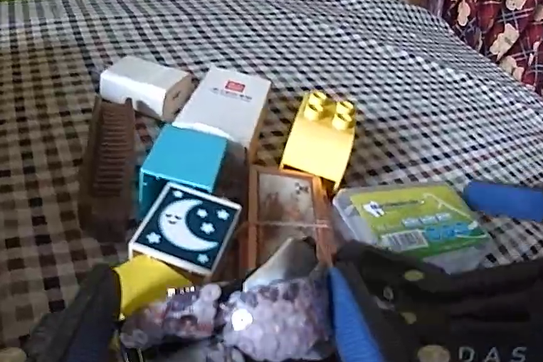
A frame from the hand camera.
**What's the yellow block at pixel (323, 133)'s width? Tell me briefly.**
That'd be about 32 millimetres.

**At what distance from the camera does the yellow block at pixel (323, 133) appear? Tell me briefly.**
Maybe 214 millimetres.

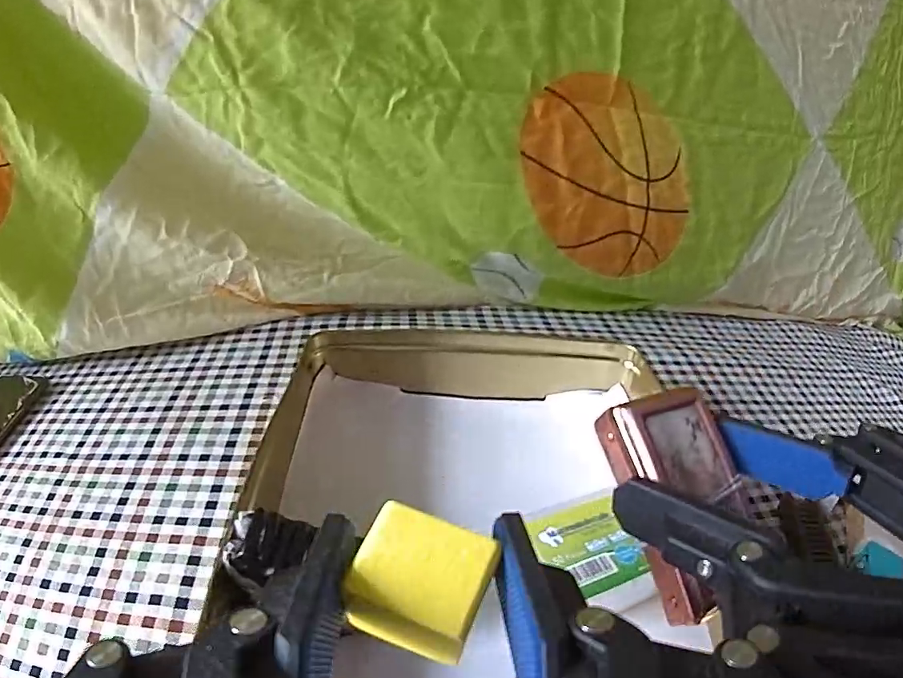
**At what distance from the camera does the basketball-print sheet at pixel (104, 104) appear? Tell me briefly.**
Maybe 237 millimetres.

